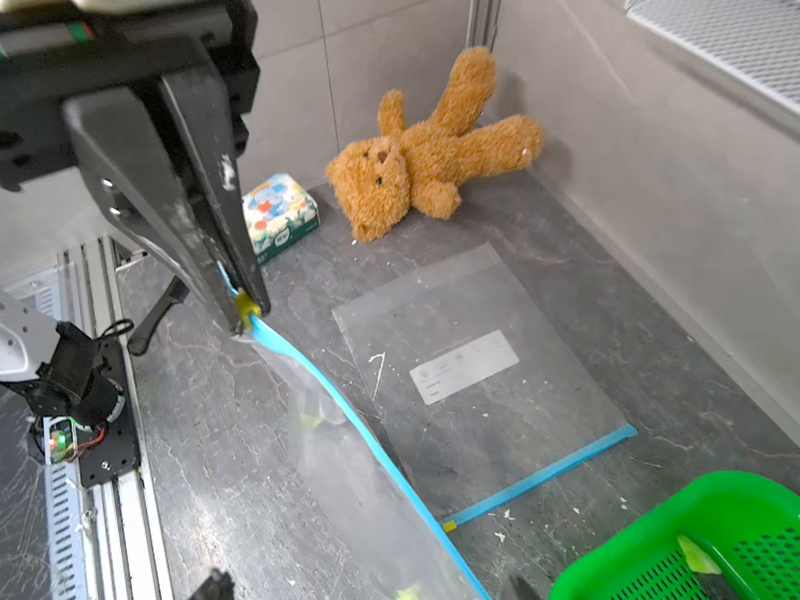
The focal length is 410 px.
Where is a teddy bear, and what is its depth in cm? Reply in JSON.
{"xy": [393, 171], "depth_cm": 60.4}
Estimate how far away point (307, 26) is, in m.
0.611
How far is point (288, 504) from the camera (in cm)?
48.4
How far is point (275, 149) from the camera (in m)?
0.729
